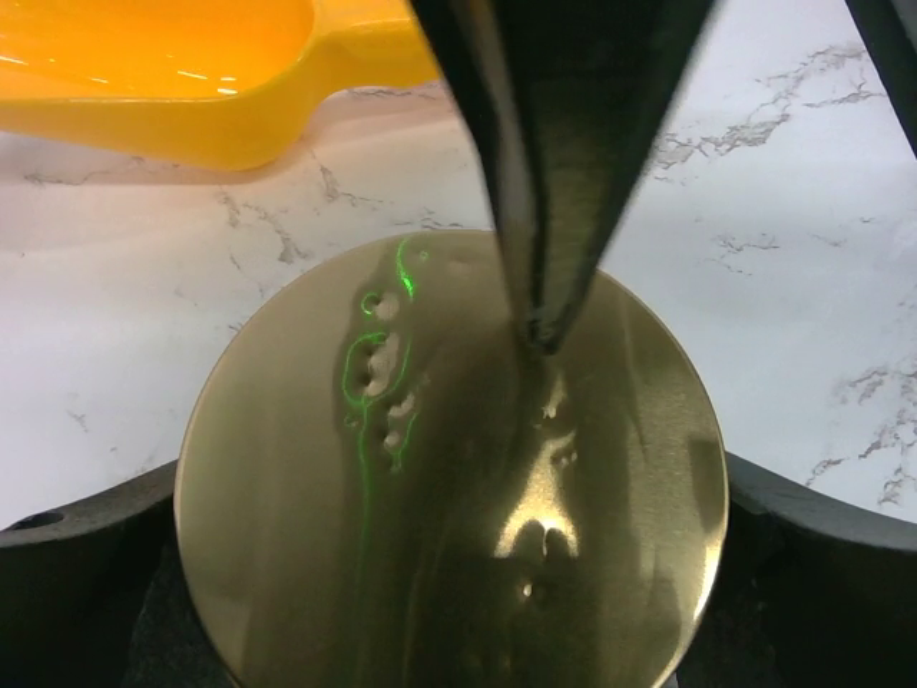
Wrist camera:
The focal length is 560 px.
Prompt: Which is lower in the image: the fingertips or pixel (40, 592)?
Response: pixel (40, 592)

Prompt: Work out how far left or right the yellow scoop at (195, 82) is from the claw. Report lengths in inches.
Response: left by 3.5

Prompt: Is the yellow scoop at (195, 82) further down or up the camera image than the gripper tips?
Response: up

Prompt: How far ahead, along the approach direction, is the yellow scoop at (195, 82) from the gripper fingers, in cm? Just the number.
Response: 10.6

